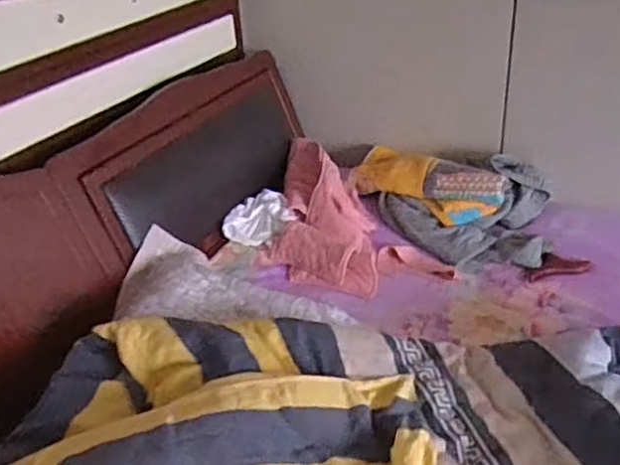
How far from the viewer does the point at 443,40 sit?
5.035ft

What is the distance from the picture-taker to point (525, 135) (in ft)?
4.792

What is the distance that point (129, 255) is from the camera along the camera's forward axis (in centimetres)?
120.2

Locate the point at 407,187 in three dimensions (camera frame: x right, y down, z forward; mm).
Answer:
(223, -103, 1469)

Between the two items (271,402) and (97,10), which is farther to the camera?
(97,10)

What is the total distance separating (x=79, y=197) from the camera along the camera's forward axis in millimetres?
1140

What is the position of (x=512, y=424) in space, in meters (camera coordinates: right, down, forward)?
(0.281, 0.267, 0.900)

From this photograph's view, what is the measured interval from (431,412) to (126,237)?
638 millimetres

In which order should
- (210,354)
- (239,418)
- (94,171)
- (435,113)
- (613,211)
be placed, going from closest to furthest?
1. (239,418)
2. (210,354)
3. (94,171)
4. (613,211)
5. (435,113)

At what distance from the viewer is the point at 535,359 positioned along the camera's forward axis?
38.12 inches

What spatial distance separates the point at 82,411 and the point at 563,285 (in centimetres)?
88.0

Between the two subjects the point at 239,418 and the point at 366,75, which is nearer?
the point at 239,418

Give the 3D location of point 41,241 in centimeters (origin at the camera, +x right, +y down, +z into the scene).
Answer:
(-45.3, 1.6, 107.7)

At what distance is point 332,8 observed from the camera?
1.603 meters

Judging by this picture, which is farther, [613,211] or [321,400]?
[613,211]

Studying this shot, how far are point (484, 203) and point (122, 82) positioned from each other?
805 mm

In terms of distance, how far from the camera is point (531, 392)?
0.931m

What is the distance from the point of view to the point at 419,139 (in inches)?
63.48

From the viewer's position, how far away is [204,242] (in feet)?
4.560

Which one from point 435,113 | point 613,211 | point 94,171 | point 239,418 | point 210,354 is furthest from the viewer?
point 435,113

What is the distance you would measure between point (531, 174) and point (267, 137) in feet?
2.032

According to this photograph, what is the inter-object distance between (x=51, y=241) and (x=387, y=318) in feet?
2.024

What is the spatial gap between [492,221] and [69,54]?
92.6 centimetres
